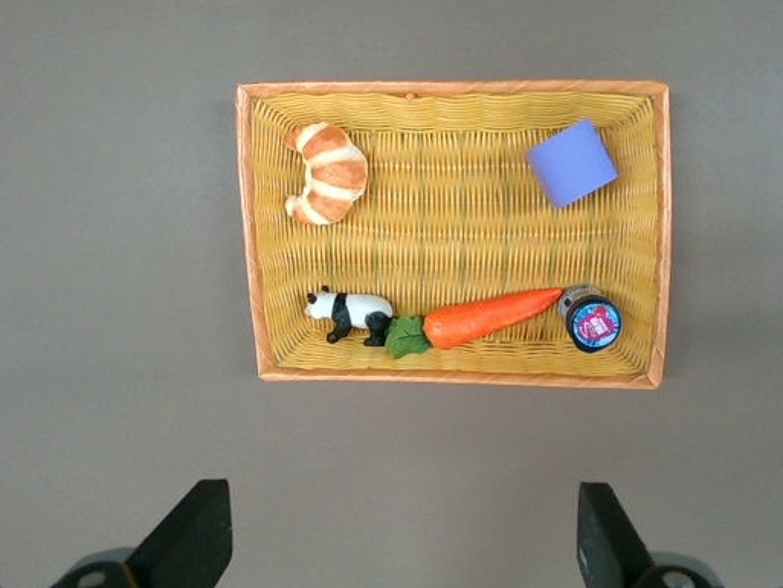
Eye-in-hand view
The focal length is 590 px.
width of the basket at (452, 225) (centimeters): 27.7
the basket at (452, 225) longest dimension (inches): 15.6
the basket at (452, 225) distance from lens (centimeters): 60.7
